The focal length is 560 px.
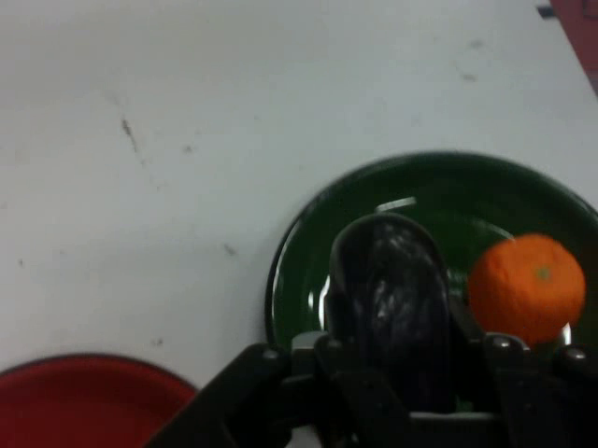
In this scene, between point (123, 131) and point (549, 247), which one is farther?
point (123, 131)

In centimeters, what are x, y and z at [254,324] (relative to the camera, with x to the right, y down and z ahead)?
(-3.0, 6.7, 37.4)

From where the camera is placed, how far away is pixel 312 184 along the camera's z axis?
42.7 cm

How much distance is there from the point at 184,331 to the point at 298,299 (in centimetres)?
8.0

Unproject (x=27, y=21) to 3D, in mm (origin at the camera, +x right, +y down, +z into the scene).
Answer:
(-264, -196, 553)

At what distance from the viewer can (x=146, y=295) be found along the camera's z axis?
39.1cm

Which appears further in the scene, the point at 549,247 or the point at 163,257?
the point at 163,257

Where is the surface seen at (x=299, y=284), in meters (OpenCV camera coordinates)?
(0.000, 0.040, 0.367)

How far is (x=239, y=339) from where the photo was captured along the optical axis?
1.211ft

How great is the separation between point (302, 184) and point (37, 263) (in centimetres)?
20.0

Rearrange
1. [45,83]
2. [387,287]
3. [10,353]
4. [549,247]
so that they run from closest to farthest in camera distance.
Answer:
1. [387,287]
2. [549,247]
3. [10,353]
4. [45,83]

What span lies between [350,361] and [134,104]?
16.25 inches

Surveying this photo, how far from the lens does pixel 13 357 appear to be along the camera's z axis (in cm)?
37.6

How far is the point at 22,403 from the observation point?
332 millimetres

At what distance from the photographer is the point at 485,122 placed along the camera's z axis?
44.2 cm

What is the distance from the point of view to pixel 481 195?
0.391m

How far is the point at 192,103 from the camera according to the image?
0.480m

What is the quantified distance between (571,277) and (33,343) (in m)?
0.337

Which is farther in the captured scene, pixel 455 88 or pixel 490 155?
pixel 455 88

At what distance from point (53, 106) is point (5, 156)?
5.9cm

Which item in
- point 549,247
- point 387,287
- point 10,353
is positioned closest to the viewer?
point 387,287

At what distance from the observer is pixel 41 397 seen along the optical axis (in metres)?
0.334

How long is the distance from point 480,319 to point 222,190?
0.678ft
